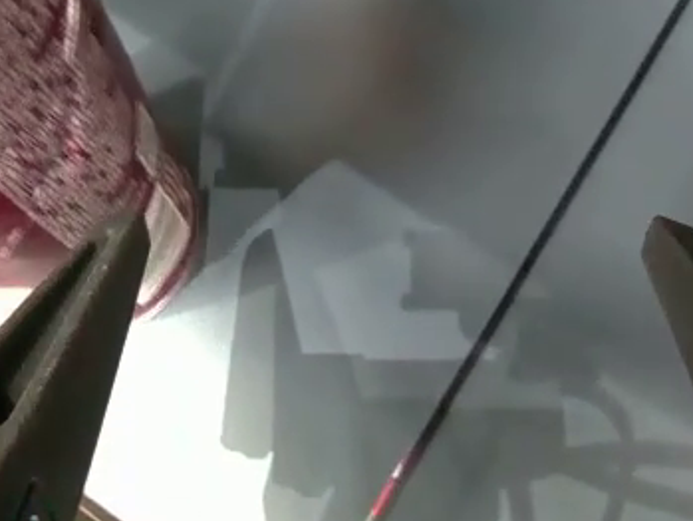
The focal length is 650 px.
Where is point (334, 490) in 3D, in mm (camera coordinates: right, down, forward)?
(-3, 64, 182)

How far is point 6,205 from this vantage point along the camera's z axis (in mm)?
102

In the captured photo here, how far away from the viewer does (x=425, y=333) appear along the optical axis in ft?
0.640

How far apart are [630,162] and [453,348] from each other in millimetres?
88

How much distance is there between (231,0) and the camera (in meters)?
0.229

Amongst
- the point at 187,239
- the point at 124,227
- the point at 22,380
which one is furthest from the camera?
the point at 187,239

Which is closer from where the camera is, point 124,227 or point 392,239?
point 124,227

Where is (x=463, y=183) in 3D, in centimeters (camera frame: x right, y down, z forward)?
(3.8, -2.5, 21.0)

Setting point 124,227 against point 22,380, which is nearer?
point 22,380

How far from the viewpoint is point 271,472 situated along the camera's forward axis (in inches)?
7.21

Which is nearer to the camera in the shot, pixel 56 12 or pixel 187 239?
pixel 56 12

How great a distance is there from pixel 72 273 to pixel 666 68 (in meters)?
0.209

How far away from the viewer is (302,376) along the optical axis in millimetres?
191

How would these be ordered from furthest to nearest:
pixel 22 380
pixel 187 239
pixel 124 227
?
1. pixel 187 239
2. pixel 124 227
3. pixel 22 380

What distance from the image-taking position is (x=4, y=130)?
9.3 centimetres

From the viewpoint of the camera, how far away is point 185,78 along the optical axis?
0.220 meters

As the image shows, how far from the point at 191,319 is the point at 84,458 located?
0.104 meters

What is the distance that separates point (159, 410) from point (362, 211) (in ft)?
0.279

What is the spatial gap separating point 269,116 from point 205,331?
7.4 centimetres

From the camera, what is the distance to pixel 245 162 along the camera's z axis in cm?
21.2

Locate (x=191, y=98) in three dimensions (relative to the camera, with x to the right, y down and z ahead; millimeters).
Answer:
(-52, -55, 218)

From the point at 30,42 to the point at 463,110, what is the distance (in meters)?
0.153

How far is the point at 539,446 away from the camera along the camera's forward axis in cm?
18.6
